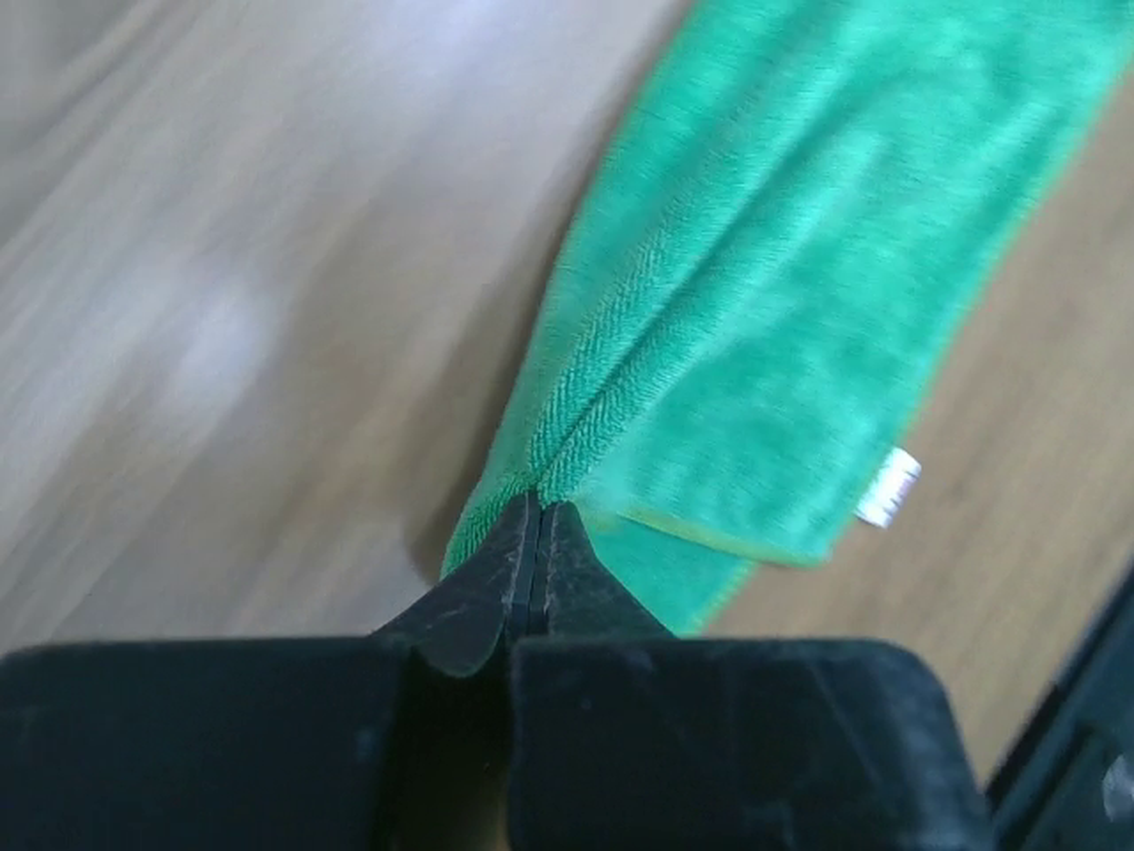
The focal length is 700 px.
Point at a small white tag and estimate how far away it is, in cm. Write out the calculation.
Pixel: (883, 497)
Opposite edges: (869, 522), (909, 454)
Size in the image = √((909 - 869)² + (522 - 454)²) = 79 px
True size ≈ 2.7 cm
Distance from the camera = focal length × true size / size in the image = 700 × 2.7 / 79 = 23.9 cm
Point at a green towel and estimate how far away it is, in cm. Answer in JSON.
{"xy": [824, 167], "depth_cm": 19.2}
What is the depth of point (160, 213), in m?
0.15
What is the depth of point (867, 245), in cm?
20.8
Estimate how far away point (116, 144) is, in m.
0.15
